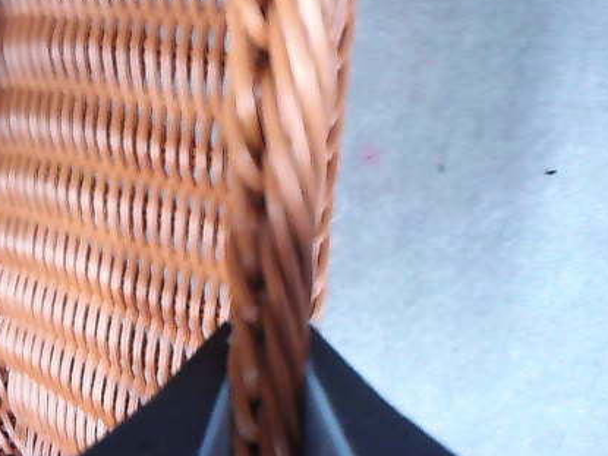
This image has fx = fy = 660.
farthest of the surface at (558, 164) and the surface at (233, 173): The surface at (558, 164)
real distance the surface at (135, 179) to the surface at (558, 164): 23.6 cm
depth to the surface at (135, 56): 19.3 cm
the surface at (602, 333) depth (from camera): 35.2 cm
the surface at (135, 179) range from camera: 19.8 cm
